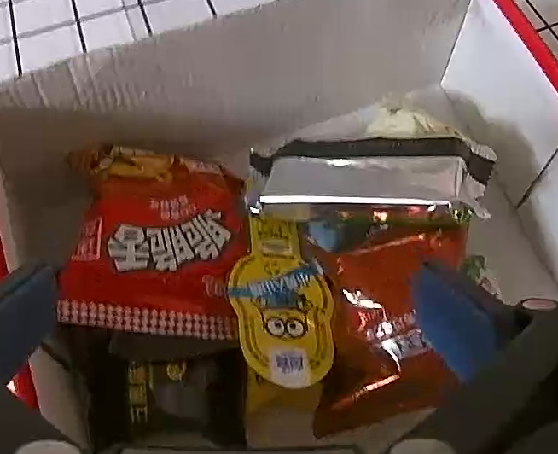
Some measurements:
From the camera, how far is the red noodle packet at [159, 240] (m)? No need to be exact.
The depth is 0.30 metres.

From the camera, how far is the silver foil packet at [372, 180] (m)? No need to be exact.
The depth is 0.30 metres.

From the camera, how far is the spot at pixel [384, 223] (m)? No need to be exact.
The depth is 0.30 metres.

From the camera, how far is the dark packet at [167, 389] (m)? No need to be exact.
The depth is 0.29 metres.

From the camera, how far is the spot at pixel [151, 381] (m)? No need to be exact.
The depth is 0.29 metres.

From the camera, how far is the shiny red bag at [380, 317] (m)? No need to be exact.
The depth is 0.28 metres.

